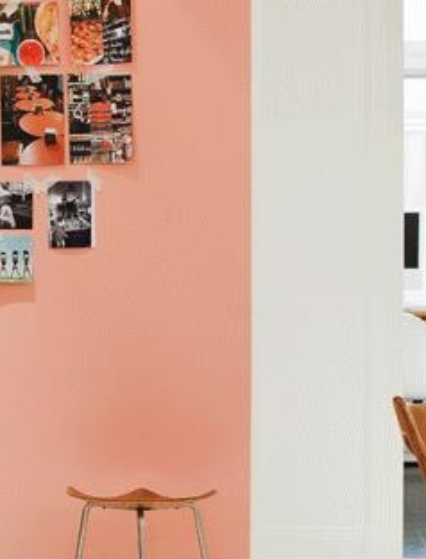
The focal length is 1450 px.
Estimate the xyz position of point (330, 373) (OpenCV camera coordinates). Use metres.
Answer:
(0.42, 0.34, 5.31)

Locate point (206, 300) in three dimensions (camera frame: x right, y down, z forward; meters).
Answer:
(-0.02, 0.06, 4.14)

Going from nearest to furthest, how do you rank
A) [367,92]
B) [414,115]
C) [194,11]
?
[194,11]
[367,92]
[414,115]

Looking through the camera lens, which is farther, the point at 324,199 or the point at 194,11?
the point at 324,199

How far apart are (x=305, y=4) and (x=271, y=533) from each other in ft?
6.28

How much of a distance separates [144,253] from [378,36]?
62.7 inches

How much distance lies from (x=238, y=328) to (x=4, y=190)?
776 mm

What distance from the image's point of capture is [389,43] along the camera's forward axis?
5266 millimetres

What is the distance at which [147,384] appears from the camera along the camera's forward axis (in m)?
4.16

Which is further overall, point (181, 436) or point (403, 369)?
point (403, 369)

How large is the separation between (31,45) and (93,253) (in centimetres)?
62

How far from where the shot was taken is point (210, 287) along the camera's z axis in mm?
4131

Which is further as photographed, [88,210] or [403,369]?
[403,369]

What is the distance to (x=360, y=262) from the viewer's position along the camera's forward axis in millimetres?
5314

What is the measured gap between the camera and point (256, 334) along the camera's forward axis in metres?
4.19

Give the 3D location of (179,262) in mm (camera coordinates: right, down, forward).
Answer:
(-94, -48, 4134)

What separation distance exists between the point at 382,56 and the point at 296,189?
0.57 meters

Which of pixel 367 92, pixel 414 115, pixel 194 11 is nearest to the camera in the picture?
pixel 194 11

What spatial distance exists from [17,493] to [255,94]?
1.33 m

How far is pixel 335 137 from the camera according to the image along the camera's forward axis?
5284mm

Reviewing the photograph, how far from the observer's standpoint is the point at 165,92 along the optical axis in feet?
13.5

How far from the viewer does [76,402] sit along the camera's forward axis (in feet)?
13.7

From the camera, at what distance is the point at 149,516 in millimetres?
4200
